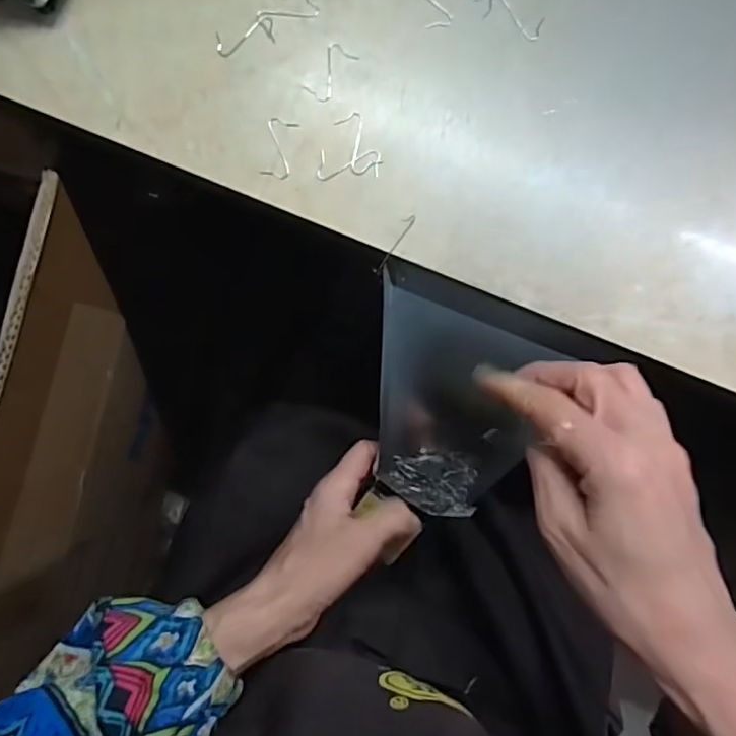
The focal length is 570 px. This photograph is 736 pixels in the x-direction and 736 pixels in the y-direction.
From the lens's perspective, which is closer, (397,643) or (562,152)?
(562,152)

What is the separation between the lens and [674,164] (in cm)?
31.4

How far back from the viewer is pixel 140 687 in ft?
1.00

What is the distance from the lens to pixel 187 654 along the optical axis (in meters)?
0.32

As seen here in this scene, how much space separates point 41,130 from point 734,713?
44.8 cm

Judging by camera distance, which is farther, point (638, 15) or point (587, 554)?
point (638, 15)

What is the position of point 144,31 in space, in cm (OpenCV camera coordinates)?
(-13.1, -19.8, 31.1)

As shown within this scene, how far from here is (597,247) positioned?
1.021 ft

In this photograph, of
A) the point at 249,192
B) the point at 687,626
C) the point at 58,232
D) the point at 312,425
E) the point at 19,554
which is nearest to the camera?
the point at 687,626

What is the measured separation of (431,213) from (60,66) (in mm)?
232

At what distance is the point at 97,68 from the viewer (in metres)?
0.31

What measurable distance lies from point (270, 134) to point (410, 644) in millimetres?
336

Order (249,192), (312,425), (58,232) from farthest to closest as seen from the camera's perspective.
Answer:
(312,425), (58,232), (249,192)

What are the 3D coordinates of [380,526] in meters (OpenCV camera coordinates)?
(0.007, 0.092, 0.360)

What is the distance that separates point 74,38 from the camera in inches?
12.23

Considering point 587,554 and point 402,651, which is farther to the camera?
point 402,651

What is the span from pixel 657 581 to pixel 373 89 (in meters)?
0.28

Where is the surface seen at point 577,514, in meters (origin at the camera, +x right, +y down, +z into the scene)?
(0.086, 0.058, 0.247)

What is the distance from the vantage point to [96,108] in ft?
1.02

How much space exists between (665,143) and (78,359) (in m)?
0.43

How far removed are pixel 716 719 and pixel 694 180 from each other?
10.03 inches

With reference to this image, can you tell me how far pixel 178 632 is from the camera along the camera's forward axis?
1.085ft

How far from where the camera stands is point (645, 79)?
312mm
